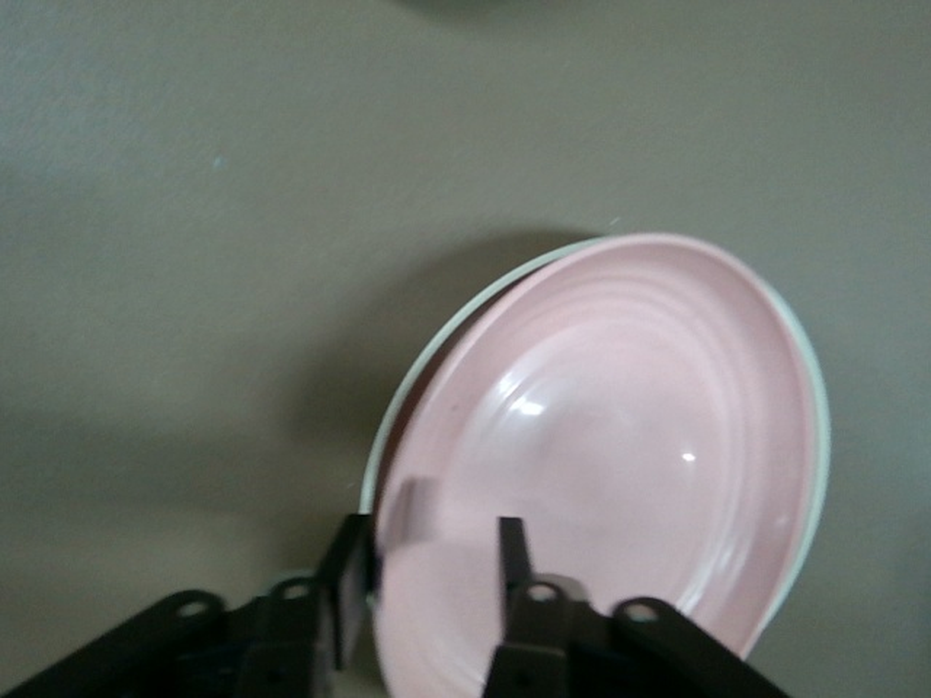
What forward distance along the approach axis separates the fingertips from the beige plate at pixel 383,435? Use cm. Use a full sentence.

Looking down the gripper's axis, the fingertips are behind the beige plate at pixel 383,435 by 3.9 centimeters.

What would it take, sideways and vertically, for the arm to point at the beige plate at pixel 383,435? Use cm. Use a full sentence.

For the TCP to aim directly at the beige plate at pixel 383,435, the required in-plane correction is 2.1 centimeters to the left and 3.0 centimeters up.

